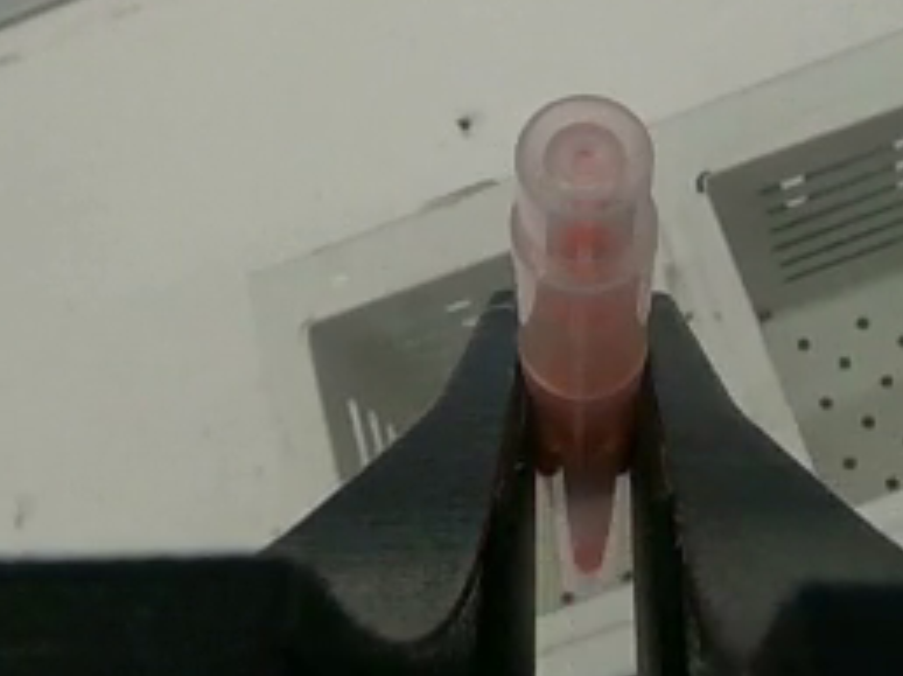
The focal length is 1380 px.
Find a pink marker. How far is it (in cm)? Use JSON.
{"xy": [586, 222], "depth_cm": 10.2}
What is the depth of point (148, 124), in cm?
48.6
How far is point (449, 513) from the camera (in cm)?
9.0
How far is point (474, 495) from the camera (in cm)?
9.4
